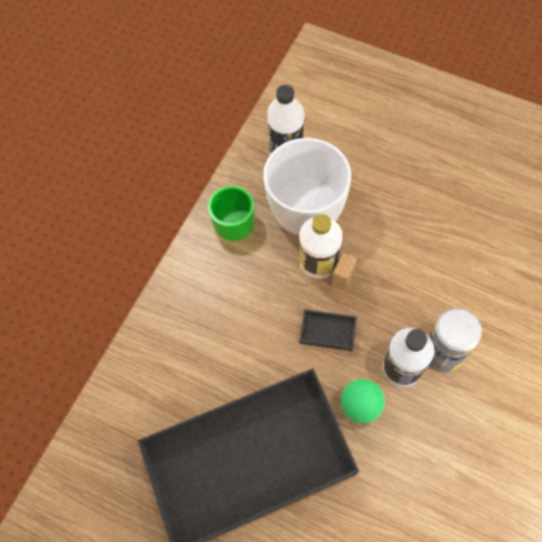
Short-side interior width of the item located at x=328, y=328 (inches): 1.9 inches
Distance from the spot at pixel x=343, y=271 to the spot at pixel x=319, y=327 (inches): 4.0 inches
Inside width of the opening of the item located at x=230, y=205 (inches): 2.7 inches
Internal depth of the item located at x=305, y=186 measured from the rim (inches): 4.0 inches
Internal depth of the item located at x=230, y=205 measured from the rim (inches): 2.0 inches
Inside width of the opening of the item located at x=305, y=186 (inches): 5.3 inches
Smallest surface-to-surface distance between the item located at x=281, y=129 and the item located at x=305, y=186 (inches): 0.7 inches
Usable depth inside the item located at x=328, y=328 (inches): 0.4 inches
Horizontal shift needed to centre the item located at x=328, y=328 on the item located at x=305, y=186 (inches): 9.4 inches
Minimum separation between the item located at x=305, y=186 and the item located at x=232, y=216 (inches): 0.9 inches
